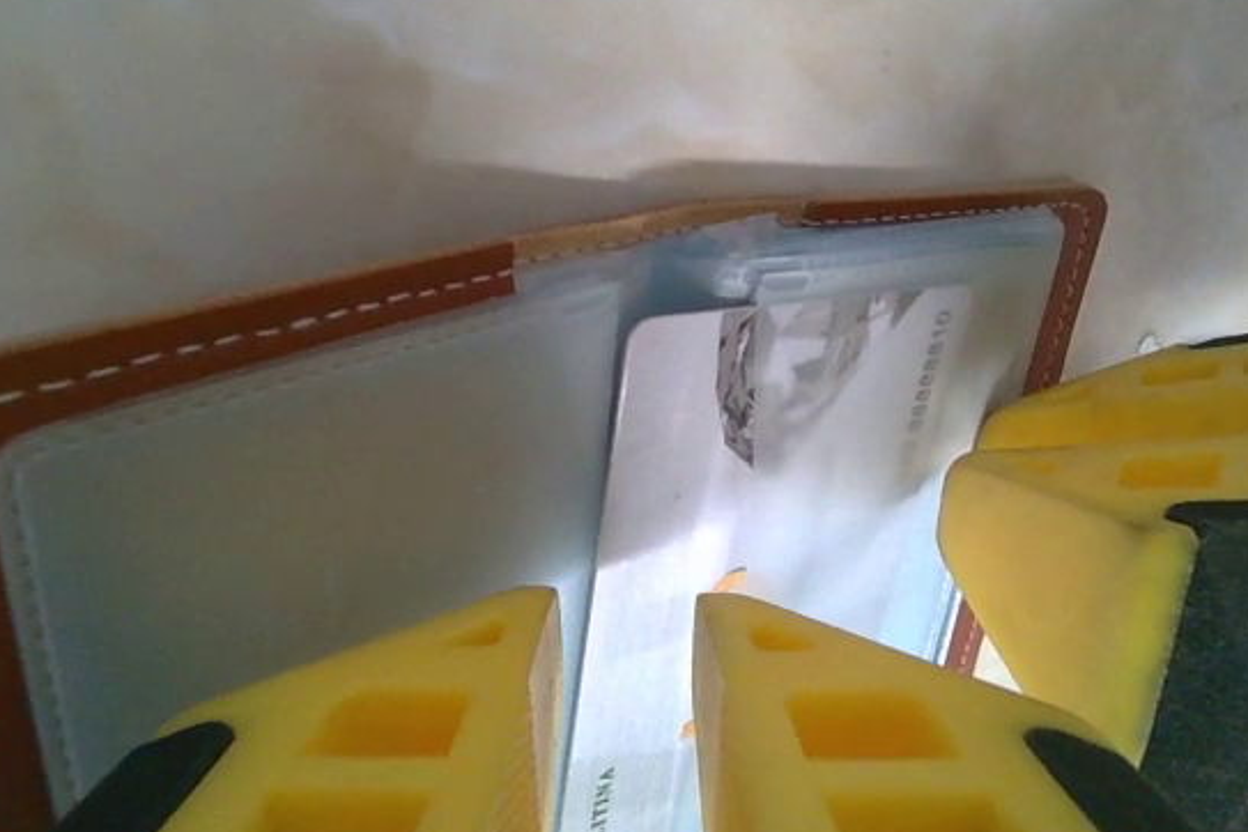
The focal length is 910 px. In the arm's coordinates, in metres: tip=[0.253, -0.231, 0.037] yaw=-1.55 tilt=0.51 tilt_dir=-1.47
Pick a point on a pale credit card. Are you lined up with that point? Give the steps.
Pale credit card: pixel (821, 437)
Spot straight below the gripper: (576, 565)
Error right in the picture ≈ 0.035 m
Error up in the picture ≈ 0.007 m
Picture right, in the arm's axes = (cos(yaw), sin(yaw)) = (cos(-1.55), sin(-1.55)) = (0.021, -1.000)
Picture up, in the arm's axes = (-sin(yaw), cos(yaw)) = (1.000, 0.021)
Move = error right * picture right + error up * picture up = 0.035 * (0.021, -1.000) + 0.007 * (1.000, 0.021) = (0.008, -0.035) m
Target = tip + move = (0.253, -0.231) + (0.008, -0.035) = (0.261, -0.266) m
Distance to move = sqrt(0.008^2 + (-0.035)^2) = 0.036 m
Lined up (within 0.02 m)? 0.036 >= 0.02, so no
